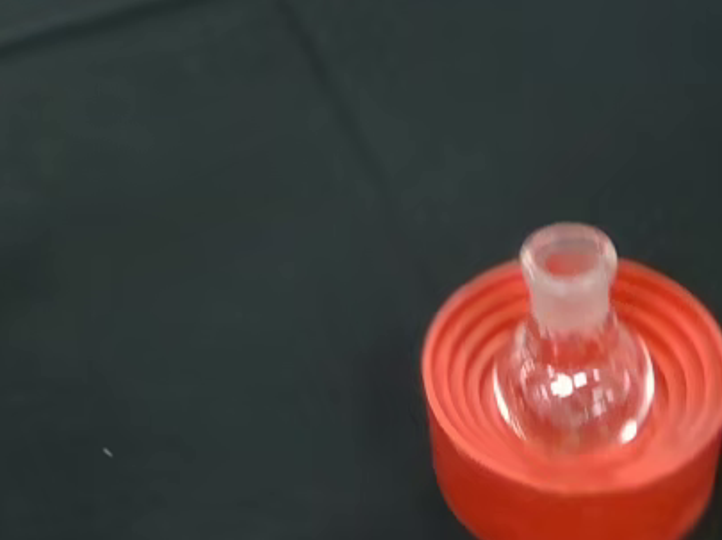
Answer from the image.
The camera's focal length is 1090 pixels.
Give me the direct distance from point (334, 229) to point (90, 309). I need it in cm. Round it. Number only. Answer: 11
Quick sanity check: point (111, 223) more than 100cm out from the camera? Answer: no
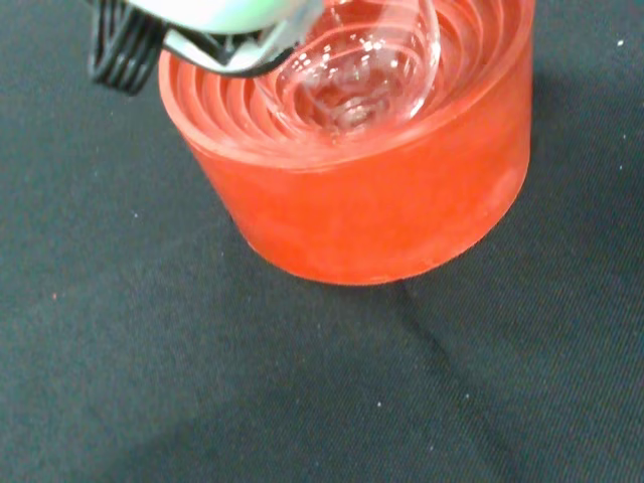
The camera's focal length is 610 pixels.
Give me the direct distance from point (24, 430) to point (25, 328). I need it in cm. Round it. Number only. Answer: 3
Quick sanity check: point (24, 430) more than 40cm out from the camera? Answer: no
